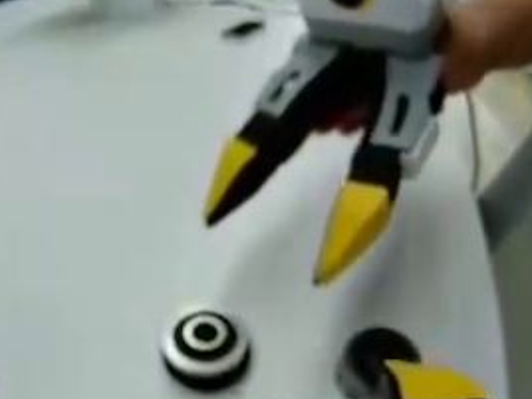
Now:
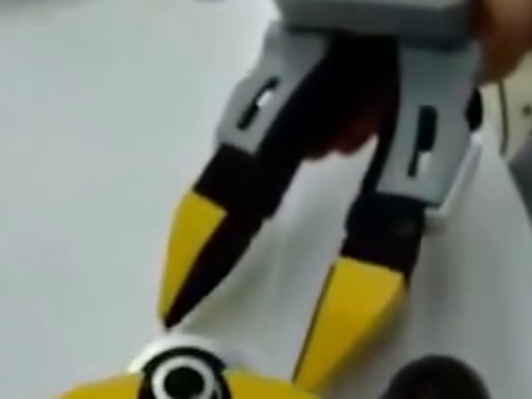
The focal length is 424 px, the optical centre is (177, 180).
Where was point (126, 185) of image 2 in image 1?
[165, 201]
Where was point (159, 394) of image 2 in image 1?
[191, 336]
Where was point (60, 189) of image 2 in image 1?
[114, 201]
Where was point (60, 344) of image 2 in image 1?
[117, 310]
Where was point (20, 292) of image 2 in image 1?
[86, 274]
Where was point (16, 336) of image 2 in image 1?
[84, 304]
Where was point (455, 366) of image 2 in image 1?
[397, 336]
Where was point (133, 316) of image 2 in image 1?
[171, 293]
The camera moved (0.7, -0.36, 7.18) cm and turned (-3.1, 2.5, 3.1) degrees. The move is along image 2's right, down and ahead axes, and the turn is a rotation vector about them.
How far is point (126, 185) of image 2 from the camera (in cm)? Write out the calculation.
Match in image 1: (165, 201)
Lens distortion: small
With the camera's turn undone = (165, 201) rotated by (3.1, -2.5, -3.1) degrees = (147, 179)
Shift in x = 147 − 126 = 21 px
Pixels from centre = 147 − 177 = -30 px
Depth = (focal length × move right − pixels from centre × move ahead) ÷ shift = (424 × 0.7 − (-30) × 7.18) ÷ 21 = (296.8 − (-215.4)) ÷ 21 = 512.2 ÷ 21 = 24.4 cm
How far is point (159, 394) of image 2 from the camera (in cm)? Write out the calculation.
Match in image 1: (191, 336)
Lens distortion: too large to triangulate
Depth by eye ≈ 11.6 cm
